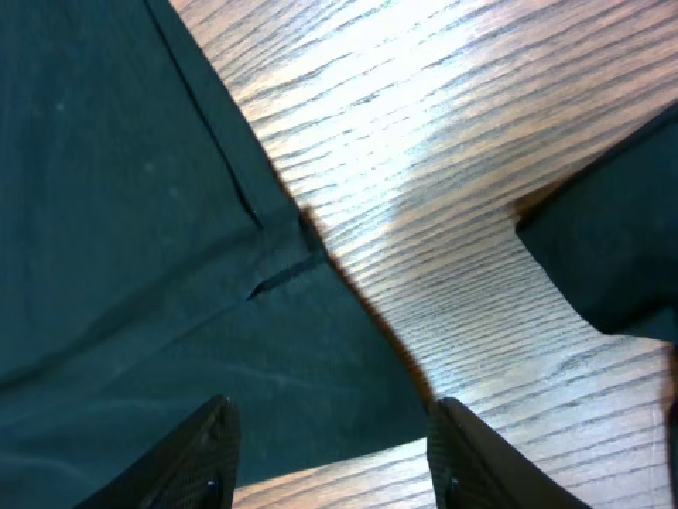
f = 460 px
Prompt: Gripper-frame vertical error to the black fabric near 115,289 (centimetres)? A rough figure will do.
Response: Down by 5 centimetres

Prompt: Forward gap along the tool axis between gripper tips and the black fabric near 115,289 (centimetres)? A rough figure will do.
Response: Around 14 centimetres

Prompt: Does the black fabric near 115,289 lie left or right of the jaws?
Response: Left

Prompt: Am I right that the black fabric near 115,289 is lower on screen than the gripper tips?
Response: No

